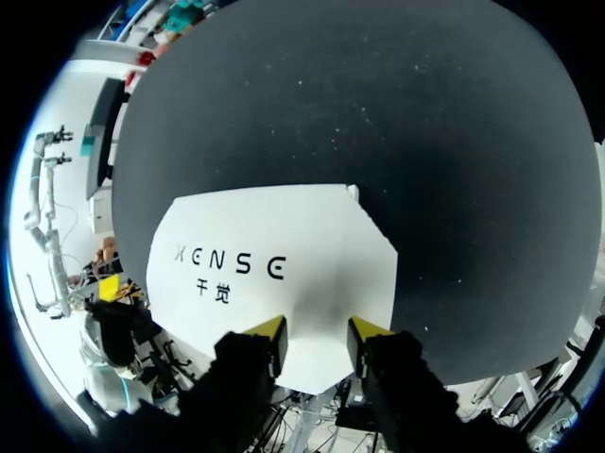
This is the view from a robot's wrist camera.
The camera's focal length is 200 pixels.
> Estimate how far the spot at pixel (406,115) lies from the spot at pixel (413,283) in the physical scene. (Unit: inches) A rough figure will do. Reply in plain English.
Measured point to point, the spot at pixel (413,283) and the spot at pixel (406,115) are 6in apart.
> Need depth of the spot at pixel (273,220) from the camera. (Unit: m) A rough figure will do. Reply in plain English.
The distance from the camera to the spot at pixel (273,220) is 0.13m.
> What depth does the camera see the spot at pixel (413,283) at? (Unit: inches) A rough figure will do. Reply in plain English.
Relative to the camera, the spot at pixel (413,283) sits at a depth of 6in.
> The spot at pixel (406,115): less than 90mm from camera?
No.
